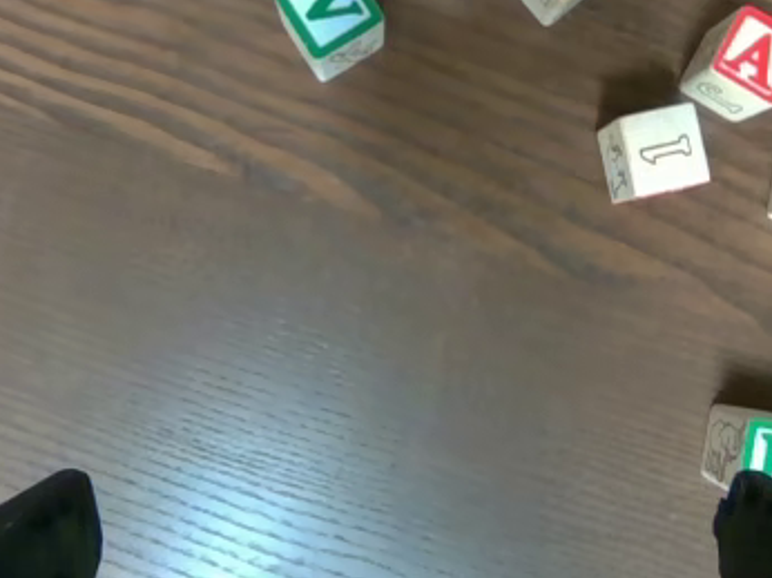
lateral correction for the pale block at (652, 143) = right
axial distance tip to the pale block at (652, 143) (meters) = 0.185
